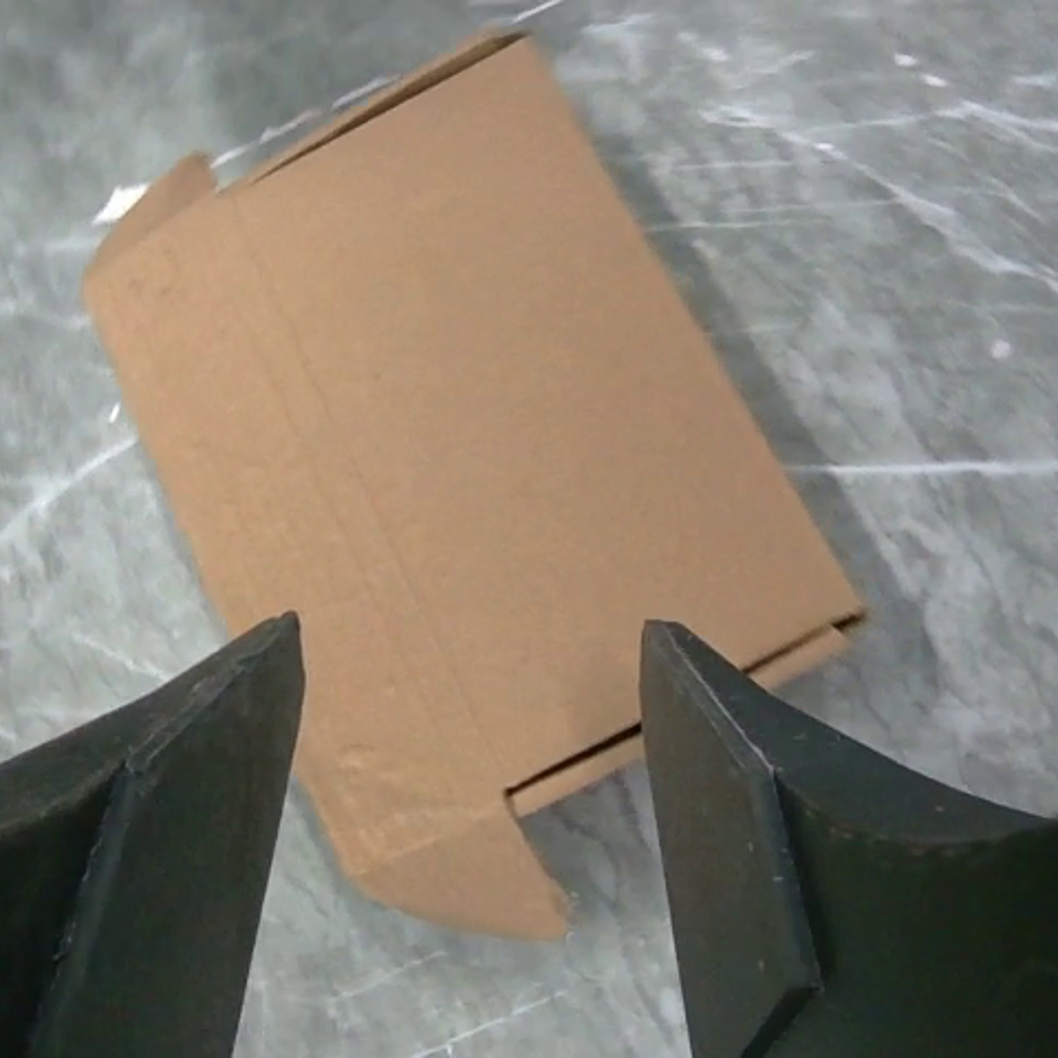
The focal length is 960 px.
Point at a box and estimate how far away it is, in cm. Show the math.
Location: (468, 468)
Endpoints: (268, 163), (618, 765)
Size in pixels = √((618 − 268)² + (765 − 163)²) = 696 px
Real size ≈ 18.0 cm
Depth = focal length × real size ÷ size in pixels = 960 × 18.0 ÷ 696 = 24.8 cm
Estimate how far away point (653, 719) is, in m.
0.136
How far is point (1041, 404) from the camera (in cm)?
26.3
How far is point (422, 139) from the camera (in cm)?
25.1
